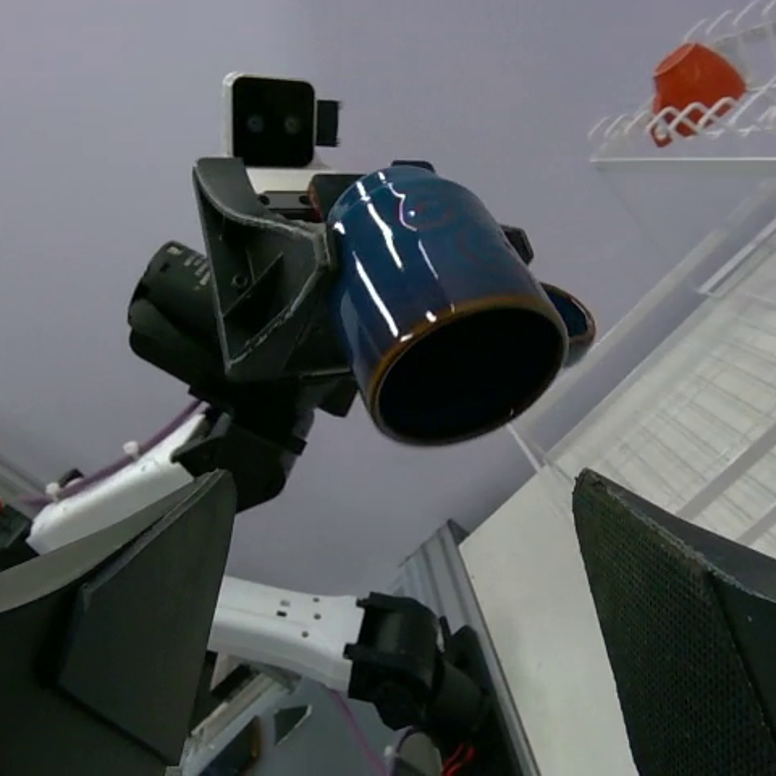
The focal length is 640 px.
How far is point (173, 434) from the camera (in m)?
0.42
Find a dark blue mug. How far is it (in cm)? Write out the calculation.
Location: (455, 338)
Opposite edges: (349, 186), (503, 423)
Span in the image = √((503 - 349)² + (423 - 186)²) = 283 px
Real span ≈ 9.2 cm
Distance from the camera = focal length × real span / span in the image = 640 × 9.2 / 283 = 20.8 cm
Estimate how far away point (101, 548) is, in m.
0.10
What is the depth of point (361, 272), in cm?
18.8
